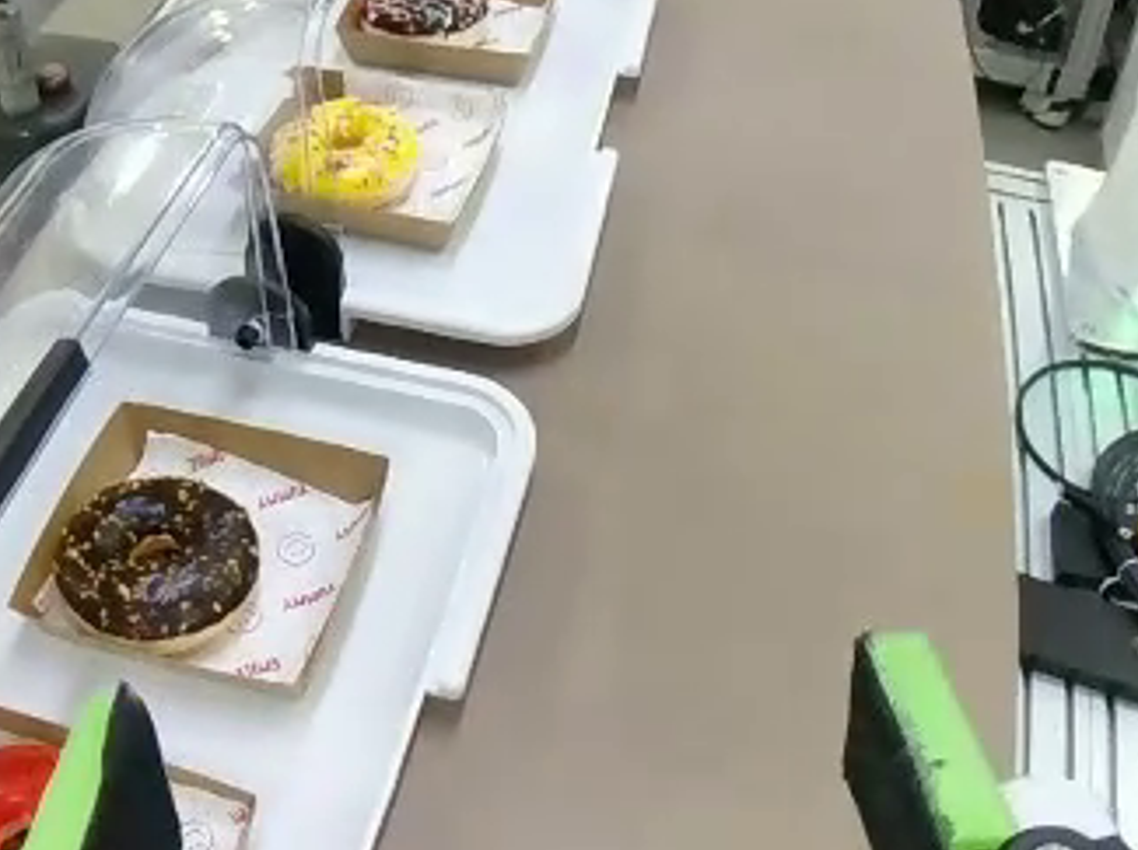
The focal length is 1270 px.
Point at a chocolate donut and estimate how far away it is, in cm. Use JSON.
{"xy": [159, 557], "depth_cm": 56.0}
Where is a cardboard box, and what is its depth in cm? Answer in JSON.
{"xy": [502, 43], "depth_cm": 89.0}
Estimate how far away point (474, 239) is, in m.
0.748
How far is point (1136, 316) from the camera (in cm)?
88.5
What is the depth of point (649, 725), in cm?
52.8
